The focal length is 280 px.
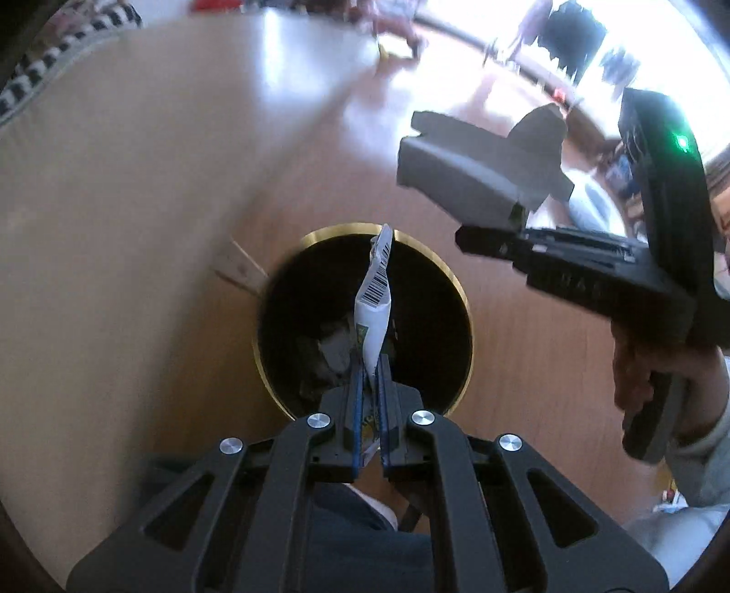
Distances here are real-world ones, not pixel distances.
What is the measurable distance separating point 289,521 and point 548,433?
2.513 feet

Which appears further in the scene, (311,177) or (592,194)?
(592,194)

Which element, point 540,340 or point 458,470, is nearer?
point 458,470

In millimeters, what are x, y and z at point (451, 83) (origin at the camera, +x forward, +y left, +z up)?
(1195, -479, 1204)

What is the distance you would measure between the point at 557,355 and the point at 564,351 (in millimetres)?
40

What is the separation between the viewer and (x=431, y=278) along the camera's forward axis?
1.186 ft

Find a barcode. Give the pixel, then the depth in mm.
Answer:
[375,297], 127 mm

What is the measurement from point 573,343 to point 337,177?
843 mm

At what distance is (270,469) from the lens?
0.055 metres

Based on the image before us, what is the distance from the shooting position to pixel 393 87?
99.7 centimetres

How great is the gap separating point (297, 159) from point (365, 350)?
2.396ft

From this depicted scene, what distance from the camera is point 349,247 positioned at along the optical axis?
1.095ft

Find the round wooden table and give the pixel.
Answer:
(114, 205)

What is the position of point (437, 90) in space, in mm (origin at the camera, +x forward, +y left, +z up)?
(1099, -360, 1041)

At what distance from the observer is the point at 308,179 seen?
0.678 m

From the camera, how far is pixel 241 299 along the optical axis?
517mm

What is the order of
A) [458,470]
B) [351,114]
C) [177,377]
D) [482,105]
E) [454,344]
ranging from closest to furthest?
1. [458,470]
2. [454,344]
3. [177,377]
4. [351,114]
5. [482,105]

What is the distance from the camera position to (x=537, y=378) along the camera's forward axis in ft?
1.959

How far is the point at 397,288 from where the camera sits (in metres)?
0.407
